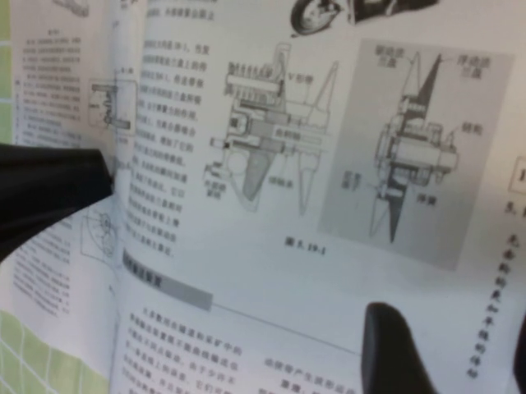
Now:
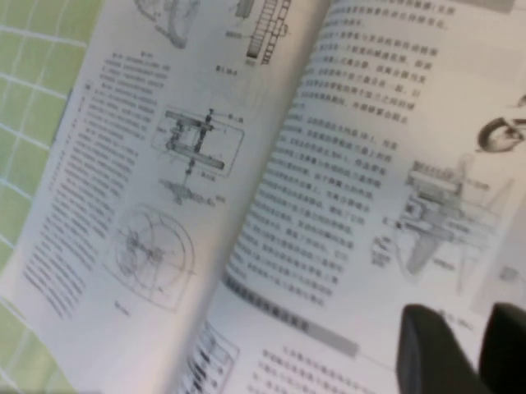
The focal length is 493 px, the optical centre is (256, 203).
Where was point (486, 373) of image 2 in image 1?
on the gripper
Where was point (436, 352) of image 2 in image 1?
on the gripper
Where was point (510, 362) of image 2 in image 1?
on the gripper
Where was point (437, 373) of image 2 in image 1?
on the gripper
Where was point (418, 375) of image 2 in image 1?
on the gripper
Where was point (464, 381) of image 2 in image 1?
on the gripper
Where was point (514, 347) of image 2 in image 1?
on the gripper
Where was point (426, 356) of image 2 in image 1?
on the gripper
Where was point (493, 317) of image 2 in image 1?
on the gripper
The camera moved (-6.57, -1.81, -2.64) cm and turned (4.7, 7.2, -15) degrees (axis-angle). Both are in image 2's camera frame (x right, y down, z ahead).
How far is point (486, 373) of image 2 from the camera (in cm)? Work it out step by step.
In image 1: it moves with the camera, so can't triangulate
Estimated depth ≈ 11.2 cm
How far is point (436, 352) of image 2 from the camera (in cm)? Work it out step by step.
In image 1: it moves with the camera, so can't triangulate
Estimated depth ≈ 9.2 cm
